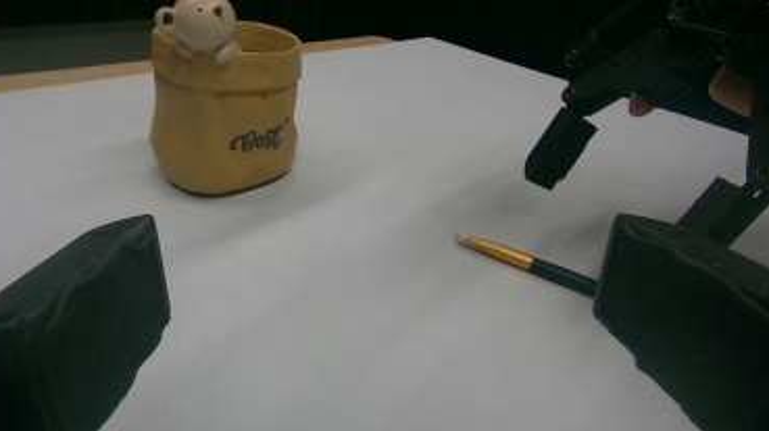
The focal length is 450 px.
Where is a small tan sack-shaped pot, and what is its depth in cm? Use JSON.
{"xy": [221, 128], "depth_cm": 23.1}
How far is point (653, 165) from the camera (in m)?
0.37
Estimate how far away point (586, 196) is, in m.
0.31
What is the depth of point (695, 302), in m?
0.07
